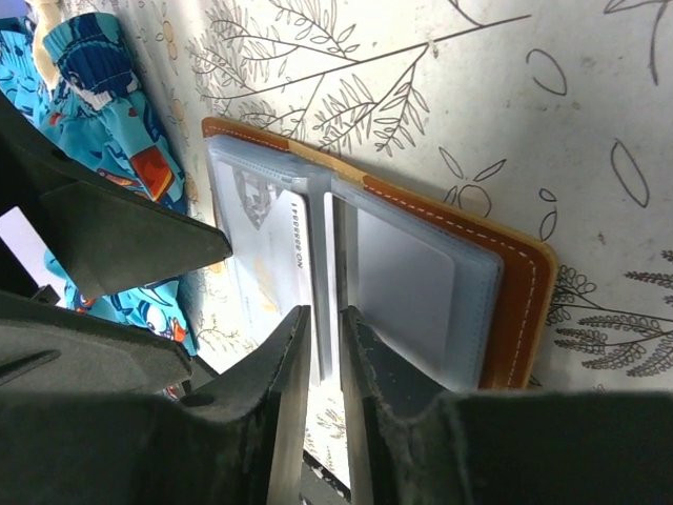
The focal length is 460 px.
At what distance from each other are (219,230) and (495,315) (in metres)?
0.12

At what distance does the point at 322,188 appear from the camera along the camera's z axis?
0.469ft

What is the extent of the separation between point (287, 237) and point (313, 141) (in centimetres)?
3.4

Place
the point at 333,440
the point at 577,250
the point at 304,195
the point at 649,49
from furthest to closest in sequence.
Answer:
1. the point at 333,440
2. the point at 304,195
3. the point at 577,250
4. the point at 649,49

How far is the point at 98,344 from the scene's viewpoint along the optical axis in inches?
4.80

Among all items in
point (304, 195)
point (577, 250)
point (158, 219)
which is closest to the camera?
point (577, 250)

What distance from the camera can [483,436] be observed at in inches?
1.21

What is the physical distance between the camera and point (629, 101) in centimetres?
8.0

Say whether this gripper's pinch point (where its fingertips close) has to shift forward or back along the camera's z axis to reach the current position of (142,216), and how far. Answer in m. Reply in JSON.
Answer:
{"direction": "forward", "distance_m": 0.038}

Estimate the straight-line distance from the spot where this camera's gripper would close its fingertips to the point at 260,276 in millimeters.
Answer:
51

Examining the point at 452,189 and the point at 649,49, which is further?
the point at 452,189

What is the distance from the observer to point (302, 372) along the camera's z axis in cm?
11.1

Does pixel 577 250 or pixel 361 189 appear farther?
pixel 361 189

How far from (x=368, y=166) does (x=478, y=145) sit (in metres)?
0.04

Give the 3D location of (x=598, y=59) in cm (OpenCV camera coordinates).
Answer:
(4.6, -3.4, 8.1)

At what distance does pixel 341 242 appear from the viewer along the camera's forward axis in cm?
14.8

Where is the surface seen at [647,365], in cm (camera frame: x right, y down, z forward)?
(6.4, 2.3, 9.4)

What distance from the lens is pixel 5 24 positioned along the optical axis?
41.2 cm

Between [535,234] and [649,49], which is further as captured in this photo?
[535,234]

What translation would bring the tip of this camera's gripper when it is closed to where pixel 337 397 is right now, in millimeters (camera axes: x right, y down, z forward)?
(4, 46, 59)

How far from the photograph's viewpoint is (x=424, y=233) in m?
0.12

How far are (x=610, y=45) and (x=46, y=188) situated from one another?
0.20 metres

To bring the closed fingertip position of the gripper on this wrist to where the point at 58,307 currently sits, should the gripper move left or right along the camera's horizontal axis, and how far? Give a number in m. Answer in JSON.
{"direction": "left", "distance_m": 0.072}

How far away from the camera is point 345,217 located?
0.14 m

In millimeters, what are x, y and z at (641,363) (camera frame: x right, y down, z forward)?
(64, 23, 95)

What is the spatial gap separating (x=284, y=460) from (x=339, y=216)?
0.275 ft

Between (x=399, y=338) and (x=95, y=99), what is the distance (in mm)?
199
